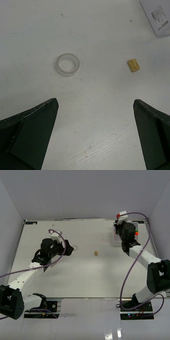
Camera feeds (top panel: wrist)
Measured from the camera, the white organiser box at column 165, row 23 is 40.2 centimeters away.
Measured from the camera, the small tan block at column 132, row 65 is 37.1 centimeters away.
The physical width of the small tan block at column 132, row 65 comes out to 2.6 centimeters.
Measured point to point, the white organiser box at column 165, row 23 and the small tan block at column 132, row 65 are 16.7 centimeters apart.
